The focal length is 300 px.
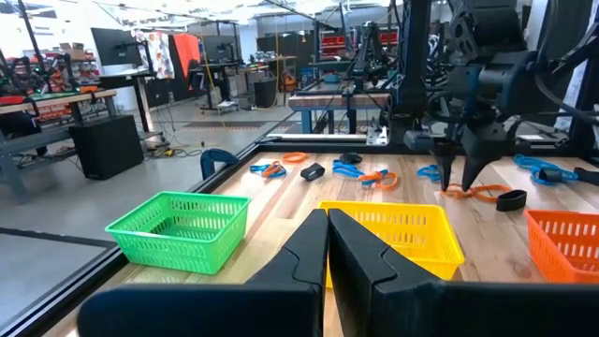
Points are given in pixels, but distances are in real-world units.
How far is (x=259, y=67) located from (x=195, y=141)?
1.49 m

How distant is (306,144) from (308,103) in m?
1.07

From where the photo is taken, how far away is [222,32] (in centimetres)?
445.1

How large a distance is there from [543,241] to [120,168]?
12.455 ft

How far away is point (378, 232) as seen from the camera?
390 mm

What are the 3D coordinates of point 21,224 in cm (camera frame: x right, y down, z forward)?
(-217.5, 41.1, 232.7)

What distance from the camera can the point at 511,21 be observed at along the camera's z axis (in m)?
0.41

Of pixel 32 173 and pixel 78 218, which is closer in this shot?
pixel 78 218

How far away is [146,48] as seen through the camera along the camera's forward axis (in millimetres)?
3467

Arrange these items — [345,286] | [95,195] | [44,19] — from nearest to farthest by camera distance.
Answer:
[345,286]
[95,195]
[44,19]

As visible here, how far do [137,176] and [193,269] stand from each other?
3.27m

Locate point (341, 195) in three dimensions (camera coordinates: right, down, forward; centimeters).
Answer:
(7.1, 4.3, 54.7)

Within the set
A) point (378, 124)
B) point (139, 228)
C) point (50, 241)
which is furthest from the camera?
point (50, 241)

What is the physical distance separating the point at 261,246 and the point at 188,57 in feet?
14.30

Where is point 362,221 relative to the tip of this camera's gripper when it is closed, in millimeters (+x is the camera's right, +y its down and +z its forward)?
(69, 46, 282)

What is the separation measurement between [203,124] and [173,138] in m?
0.64

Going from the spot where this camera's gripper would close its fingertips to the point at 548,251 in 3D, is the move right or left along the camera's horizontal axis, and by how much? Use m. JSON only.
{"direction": "right", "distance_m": 0.232}

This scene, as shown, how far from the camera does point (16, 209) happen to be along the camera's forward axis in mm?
2579

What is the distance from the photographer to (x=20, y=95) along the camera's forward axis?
2.46 m

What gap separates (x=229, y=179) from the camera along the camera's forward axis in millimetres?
647

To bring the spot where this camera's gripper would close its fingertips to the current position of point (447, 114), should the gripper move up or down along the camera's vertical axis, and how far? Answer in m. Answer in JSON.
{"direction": "up", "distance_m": 0.106}

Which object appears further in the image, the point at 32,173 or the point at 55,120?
the point at 32,173

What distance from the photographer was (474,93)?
0.41 m

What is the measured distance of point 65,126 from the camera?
308.2 centimetres

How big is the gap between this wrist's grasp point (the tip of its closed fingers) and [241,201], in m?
0.33

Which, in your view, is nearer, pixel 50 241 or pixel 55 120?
pixel 50 241

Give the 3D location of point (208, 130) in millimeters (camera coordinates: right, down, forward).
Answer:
(-1405, -610, 4558)
